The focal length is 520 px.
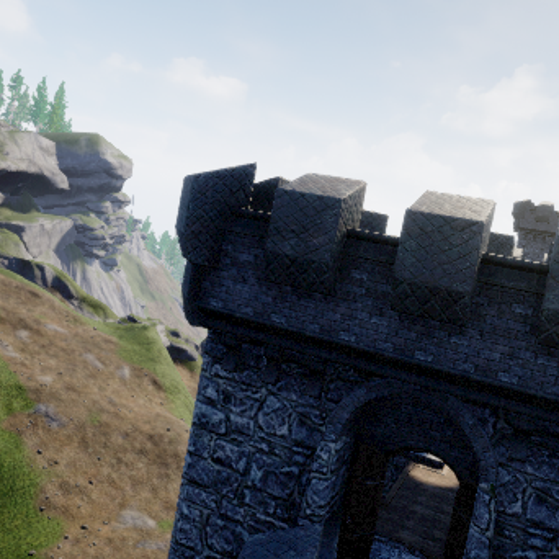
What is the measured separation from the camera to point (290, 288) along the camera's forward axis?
10411mm

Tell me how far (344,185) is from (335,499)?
660 cm

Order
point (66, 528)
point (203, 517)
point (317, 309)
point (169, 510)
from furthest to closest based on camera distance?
1. point (169, 510)
2. point (66, 528)
3. point (203, 517)
4. point (317, 309)

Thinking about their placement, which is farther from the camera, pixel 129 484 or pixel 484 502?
pixel 129 484

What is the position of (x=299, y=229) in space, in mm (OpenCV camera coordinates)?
(440, -924, 9720)

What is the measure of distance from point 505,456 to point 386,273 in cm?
392

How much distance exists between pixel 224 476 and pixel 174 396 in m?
32.6

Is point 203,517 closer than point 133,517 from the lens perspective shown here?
Yes

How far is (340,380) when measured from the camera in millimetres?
10437

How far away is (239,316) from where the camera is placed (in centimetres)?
1087

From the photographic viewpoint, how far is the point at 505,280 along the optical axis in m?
8.45

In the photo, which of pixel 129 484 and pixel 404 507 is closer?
pixel 404 507

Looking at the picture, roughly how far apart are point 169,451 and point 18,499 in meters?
8.38

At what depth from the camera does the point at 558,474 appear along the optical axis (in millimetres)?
8581

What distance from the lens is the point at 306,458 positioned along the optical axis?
10.8 meters

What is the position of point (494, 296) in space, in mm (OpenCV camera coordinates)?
(3739, 303, 8603)

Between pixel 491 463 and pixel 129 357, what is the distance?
38816 millimetres

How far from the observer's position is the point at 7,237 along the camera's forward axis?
74.9 metres

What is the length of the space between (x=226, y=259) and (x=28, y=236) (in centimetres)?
8062

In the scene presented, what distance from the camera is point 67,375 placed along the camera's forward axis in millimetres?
39163

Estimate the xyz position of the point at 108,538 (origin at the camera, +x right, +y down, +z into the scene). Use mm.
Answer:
(-7975, 12503, 27016)

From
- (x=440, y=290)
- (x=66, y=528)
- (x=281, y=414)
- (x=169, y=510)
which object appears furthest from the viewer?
(x=169, y=510)

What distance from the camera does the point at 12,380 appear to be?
119 feet
